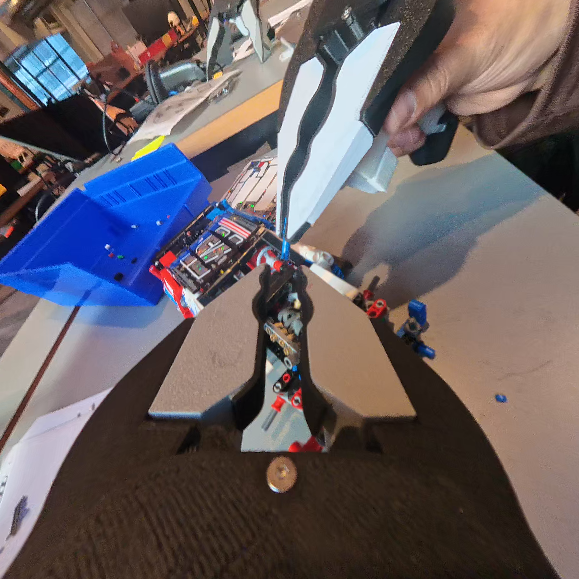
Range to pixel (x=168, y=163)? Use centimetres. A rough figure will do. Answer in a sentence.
Seen from the camera, pixel (x=168, y=163) lies at a depth of 38 cm.
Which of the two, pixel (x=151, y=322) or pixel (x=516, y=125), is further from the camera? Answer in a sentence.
Given pixel (x=151, y=322) and pixel (x=516, y=125), the farther one from the lens is pixel (x=151, y=322).
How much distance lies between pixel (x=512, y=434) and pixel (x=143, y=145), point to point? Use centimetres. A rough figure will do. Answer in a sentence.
The distance from pixel (x=512, y=434) to pixel (x=143, y=145) is 69 cm.
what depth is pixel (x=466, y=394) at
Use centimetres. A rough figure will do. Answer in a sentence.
The camera sees pixel (x=466, y=394) at a depth of 15 cm.
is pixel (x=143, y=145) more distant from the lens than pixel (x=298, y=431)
yes
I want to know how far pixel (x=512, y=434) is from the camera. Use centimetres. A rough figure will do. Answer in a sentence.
The distance from the camera to pixel (x=512, y=434) is 13 cm.
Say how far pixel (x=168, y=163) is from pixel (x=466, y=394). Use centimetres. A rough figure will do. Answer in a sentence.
A straight line from pixel (x=168, y=163) to pixel (x=466, y=394) would be 43 cm long.
